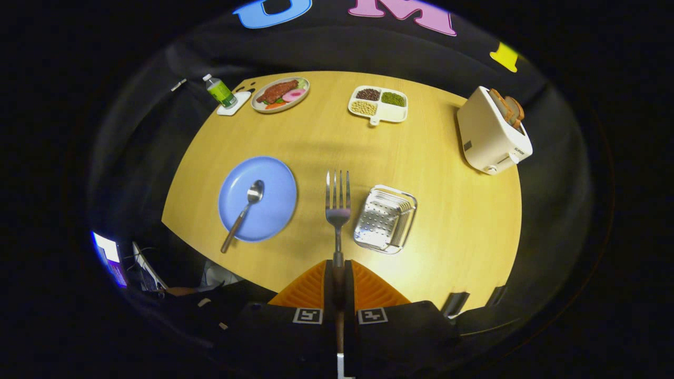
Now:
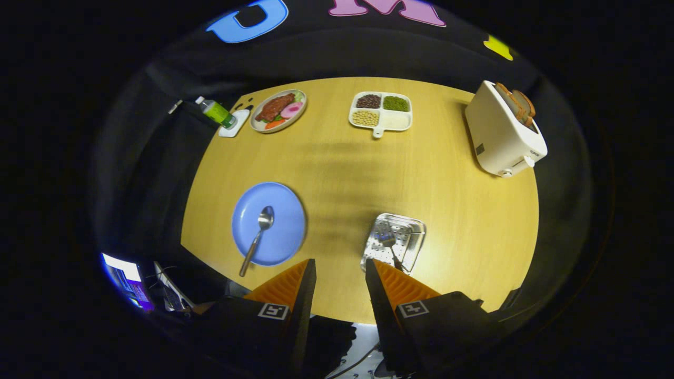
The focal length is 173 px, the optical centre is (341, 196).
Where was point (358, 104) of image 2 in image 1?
[358, 95]
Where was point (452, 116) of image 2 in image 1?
[444, 116]
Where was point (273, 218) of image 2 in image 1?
[263, 192]
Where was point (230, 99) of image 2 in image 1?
[233, 82]
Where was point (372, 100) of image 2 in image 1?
[371, 94]
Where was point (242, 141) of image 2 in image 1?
[240, 119]
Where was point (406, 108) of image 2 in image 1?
[403, 104]
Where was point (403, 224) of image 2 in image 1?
[393, 203]
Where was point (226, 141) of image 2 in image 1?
[223, 119]
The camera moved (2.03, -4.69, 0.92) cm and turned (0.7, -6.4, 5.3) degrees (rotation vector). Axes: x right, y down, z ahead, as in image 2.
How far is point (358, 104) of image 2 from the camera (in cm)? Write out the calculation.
In image 1: (358, 95)
Lens distortion: too large to triangulate
Depth by eye ≈ 41.5 cm
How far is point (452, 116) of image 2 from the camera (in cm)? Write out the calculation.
In image 1: (444, 116)
Lens distortion: too large to triangulate
Depth by eye ≈ 35.6 cm
